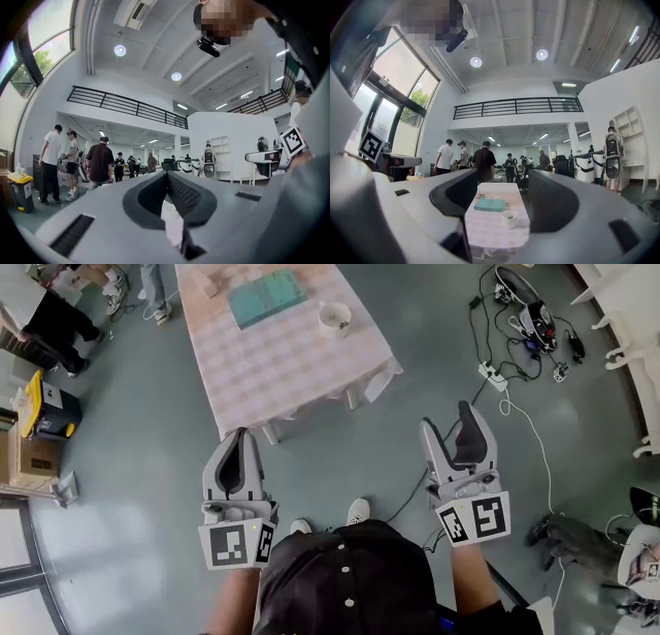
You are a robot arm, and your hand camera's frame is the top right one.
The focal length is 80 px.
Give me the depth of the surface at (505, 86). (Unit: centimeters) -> The z-distance from the camera to the surface at (505, 86) is 396.2cm.
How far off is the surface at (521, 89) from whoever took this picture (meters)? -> In camera coordinates, the surface at (521, 89) has a depth of 3.708m.
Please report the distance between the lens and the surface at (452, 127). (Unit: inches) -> Relative to the camera, the surface at (452, 127) sits at a depth of 150.0in.
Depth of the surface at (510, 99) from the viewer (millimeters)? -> Looking through the camera, the surface at (510, 99) is about 3550mm away.
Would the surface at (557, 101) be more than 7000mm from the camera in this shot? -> No
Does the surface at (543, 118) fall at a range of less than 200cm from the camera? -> No
